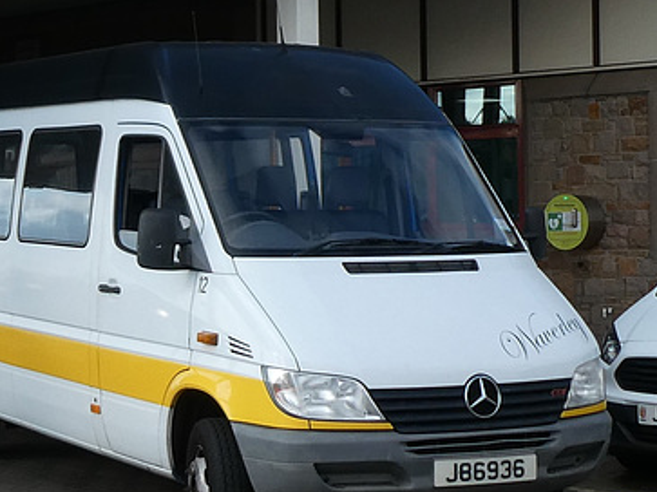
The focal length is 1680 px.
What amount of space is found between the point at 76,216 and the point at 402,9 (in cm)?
1043

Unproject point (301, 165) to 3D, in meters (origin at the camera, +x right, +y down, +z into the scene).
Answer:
(-0.13, -0.40, 8.24)

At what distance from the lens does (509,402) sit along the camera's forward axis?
7.42m

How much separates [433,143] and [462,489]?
215cm

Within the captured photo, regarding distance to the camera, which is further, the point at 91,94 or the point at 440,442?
the point at 91,94

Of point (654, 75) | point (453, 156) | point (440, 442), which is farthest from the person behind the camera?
point (654, 75)

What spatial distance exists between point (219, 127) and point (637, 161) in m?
9.43

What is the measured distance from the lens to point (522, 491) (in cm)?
747

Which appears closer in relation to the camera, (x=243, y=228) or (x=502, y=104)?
(x=243, y=228)

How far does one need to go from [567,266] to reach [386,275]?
32.9 ft

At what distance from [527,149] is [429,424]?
1102 cm

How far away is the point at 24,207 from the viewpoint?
9.79m

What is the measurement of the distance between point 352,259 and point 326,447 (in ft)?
3.48

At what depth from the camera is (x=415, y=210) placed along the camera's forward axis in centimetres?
836

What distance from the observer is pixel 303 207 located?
26.6 feet

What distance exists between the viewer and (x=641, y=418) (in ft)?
31.8

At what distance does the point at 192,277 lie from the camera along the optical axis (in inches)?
311

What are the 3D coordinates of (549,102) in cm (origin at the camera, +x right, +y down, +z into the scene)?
(231, -151, 1776)

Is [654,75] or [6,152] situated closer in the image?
[6,152]

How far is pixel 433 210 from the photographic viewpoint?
8439 mm

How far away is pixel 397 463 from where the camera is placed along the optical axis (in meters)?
7.21

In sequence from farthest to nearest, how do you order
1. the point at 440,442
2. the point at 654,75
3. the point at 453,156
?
the point at 654,75, the point at 453,156, the point at 440,442

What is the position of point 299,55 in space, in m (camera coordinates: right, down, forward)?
(-0.15, -1.00, 8.82)
